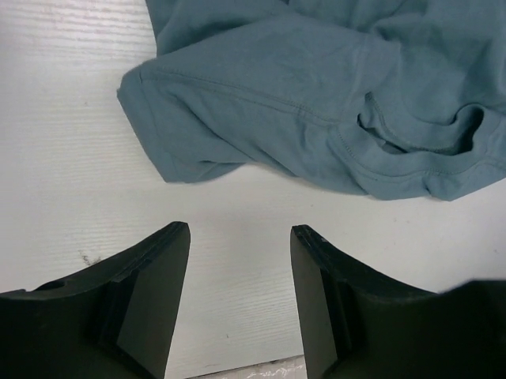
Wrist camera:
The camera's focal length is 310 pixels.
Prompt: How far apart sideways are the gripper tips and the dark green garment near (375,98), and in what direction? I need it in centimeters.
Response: 11.0 centimeters right.

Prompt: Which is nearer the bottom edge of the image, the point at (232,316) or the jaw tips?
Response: The point at (232,316).

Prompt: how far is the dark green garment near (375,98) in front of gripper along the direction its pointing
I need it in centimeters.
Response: 14.6 centimeters.

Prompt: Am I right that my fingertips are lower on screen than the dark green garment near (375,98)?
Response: Yes.

